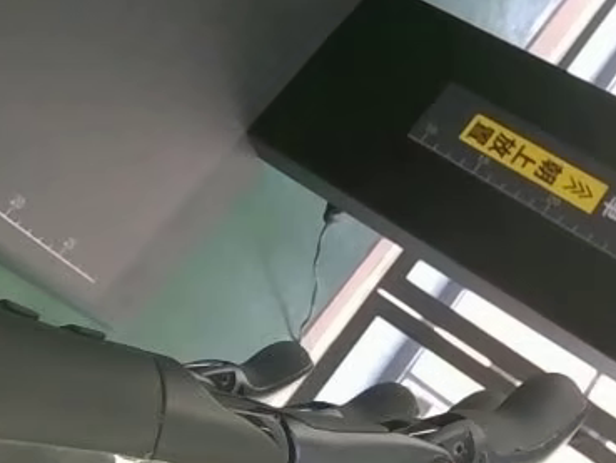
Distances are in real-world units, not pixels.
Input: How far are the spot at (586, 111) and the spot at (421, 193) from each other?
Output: About 4.1 inches
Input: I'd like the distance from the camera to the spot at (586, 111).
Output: About 15.4 inches
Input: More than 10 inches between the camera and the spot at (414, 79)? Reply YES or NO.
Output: YES
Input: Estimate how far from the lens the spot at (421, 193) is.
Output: About 15.5 inches
